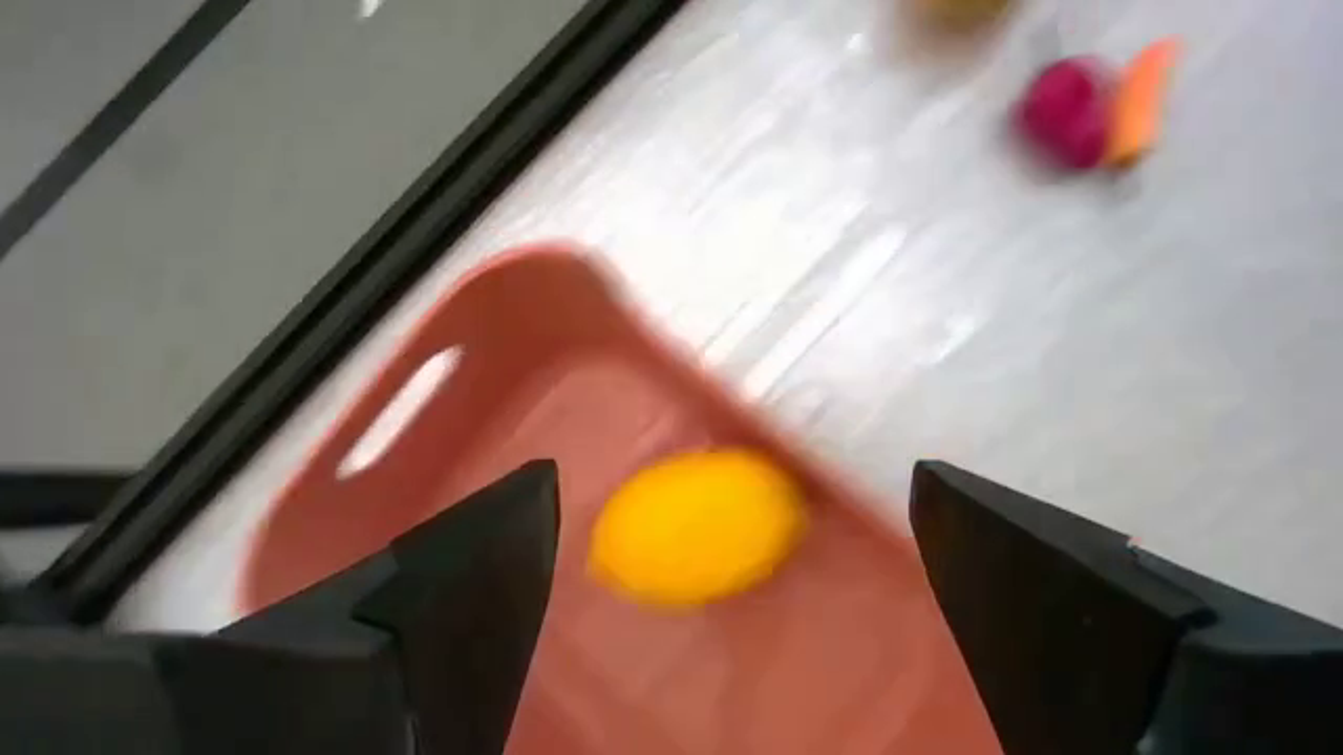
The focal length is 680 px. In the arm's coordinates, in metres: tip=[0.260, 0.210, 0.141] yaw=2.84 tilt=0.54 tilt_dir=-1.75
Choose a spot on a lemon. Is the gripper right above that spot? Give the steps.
Lemon: pixel (701, 523)
Spot straight below the gripper: (737, 507)
Gap right in the image: about -0.010 m
Gap up in the image: about -0.004 m
Image right, in the arm's axes = (cos(yaw), sin(yaw)) = (cos(2.84), sin(2.84)) = (-0.955, 0.297)
Image up, in the arm's axes = (-sin(yaw), cos(yaw)) = (-0.297, -0.955)
Move = gap right * image right + gap up * image up = -0.010 * (-0.955, 0.297) + (-0.004) * (-0.297, -0.955) = (0.011, 0.001) m
Goal = tip + move = (0.260, 0.210) + (0.011, 0.001) = (0.271, 0.211) m
Distance to move = sqrt(0.011^2 + 0.001^2) = 0.011 m
Lined up (within 0.02 m)? 0.011 < 0.02, so yes
